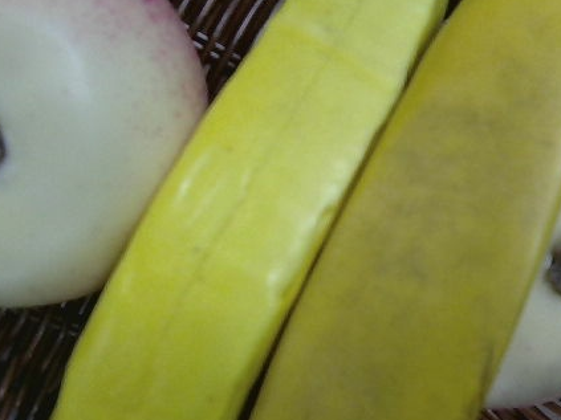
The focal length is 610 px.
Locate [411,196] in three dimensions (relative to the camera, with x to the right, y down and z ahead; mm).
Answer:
(23, -2, 107)

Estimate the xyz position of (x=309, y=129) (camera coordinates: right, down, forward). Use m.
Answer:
(0.005, -0.015, 0.115)

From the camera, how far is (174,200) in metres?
0.112

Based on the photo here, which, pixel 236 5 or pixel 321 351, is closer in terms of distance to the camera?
pixel 321 351

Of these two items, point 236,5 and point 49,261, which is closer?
point 49,261

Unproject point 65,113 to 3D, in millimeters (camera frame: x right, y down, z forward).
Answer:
(-38, -17, 111)

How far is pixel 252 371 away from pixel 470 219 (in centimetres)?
4.8

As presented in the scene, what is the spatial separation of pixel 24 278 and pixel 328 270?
5.9 centimetres

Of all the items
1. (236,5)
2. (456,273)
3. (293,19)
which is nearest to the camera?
(456,273)

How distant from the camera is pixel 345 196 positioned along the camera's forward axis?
0.115 m

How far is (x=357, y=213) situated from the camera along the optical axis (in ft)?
0.364

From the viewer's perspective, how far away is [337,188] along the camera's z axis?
0.114 m

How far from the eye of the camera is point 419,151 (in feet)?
0.358

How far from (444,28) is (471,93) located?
2.0 centimetres

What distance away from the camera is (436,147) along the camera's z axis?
10.8 centimetres

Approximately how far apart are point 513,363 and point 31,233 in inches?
4.26

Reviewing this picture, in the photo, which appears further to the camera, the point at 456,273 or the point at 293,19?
the point at 293,19

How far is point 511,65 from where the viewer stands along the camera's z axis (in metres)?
0.108

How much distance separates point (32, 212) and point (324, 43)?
0.208ft

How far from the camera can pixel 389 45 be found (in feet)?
0.396

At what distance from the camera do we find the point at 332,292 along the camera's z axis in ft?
0.359

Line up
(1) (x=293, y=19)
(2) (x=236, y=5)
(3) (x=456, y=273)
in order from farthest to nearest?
1. (2) (x=236, y=5)
2. (1) (x=293, y=19)
3. (3) (x=456, y=273)
